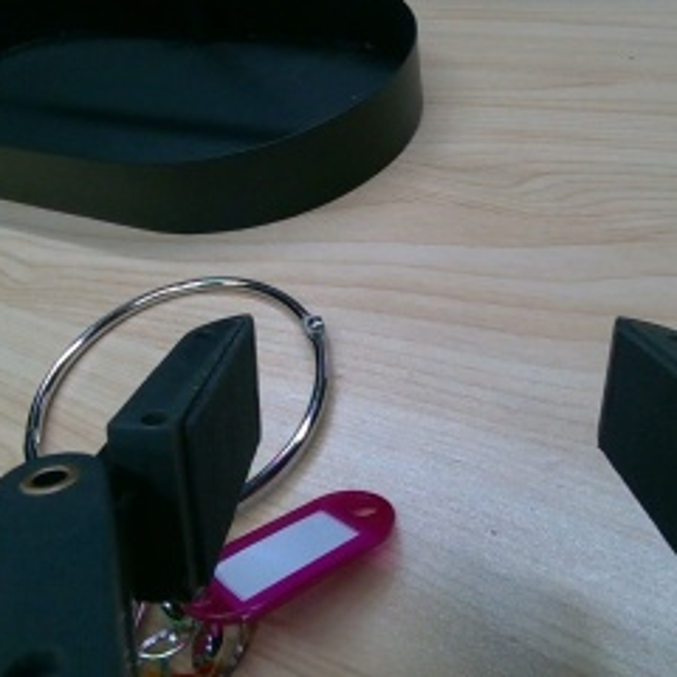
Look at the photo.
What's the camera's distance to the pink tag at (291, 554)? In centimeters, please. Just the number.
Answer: 12.1
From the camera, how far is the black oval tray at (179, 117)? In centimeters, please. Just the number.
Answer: 27.9
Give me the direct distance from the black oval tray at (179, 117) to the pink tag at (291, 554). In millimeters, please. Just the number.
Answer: 225
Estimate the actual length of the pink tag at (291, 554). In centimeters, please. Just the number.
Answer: 4.7
